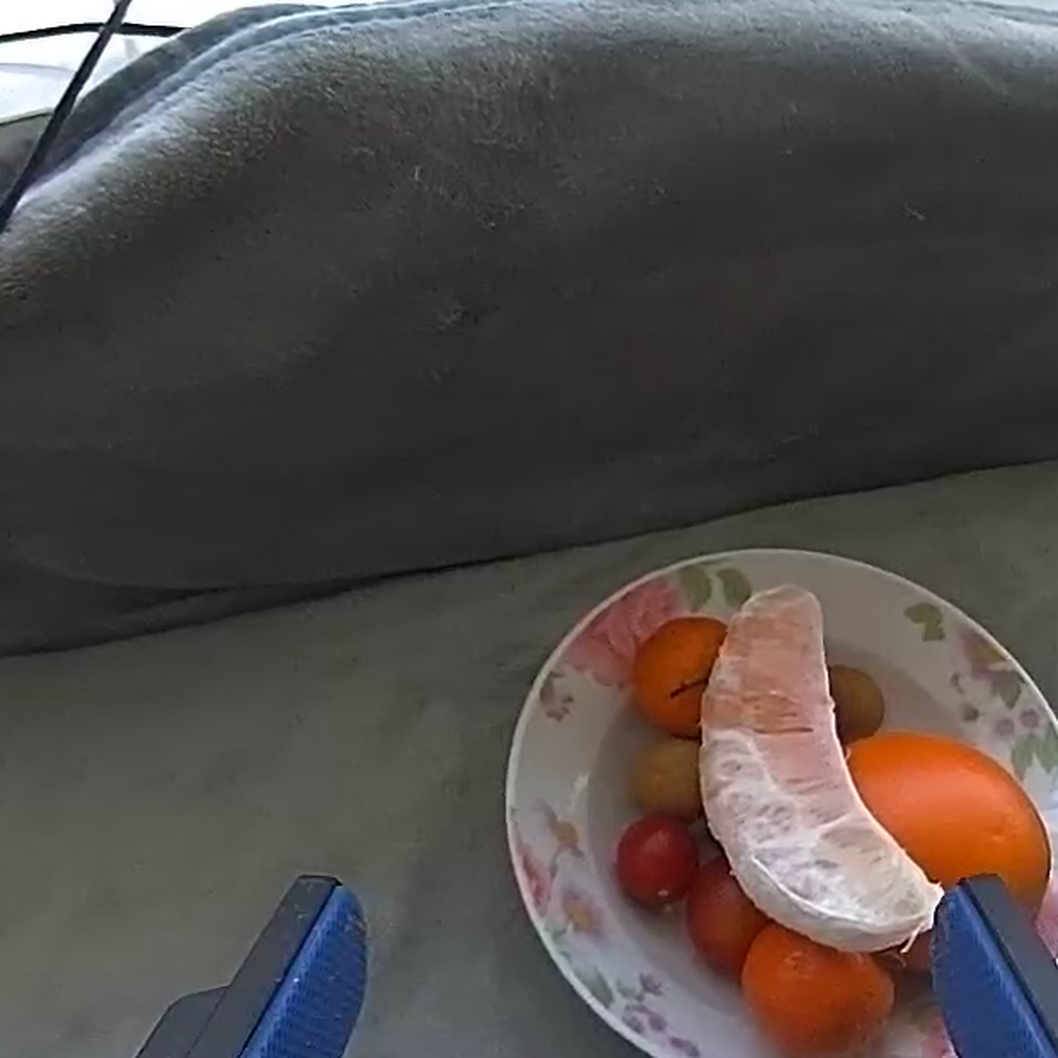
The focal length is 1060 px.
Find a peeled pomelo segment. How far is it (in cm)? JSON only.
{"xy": [806, 852], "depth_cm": 25.6}
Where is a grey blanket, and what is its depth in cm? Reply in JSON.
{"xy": [380, 290], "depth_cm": 25.3}
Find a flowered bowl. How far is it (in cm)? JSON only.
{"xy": [636, 966], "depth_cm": 28.3}
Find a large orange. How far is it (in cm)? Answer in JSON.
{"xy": [958, 813], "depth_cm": 27.2}
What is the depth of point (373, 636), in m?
0.354
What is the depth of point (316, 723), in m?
0.332
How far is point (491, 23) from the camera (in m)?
0.229
